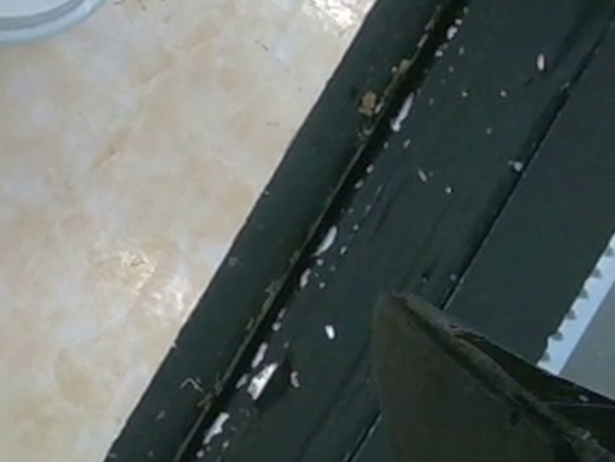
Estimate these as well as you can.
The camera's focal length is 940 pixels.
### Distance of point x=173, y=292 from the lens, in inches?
15.5 inches

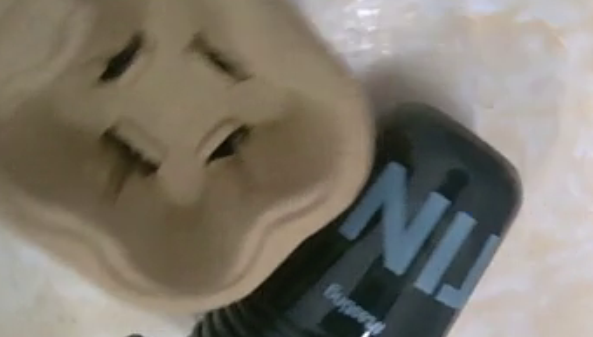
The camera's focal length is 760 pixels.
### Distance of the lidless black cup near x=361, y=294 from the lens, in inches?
10.2 inches

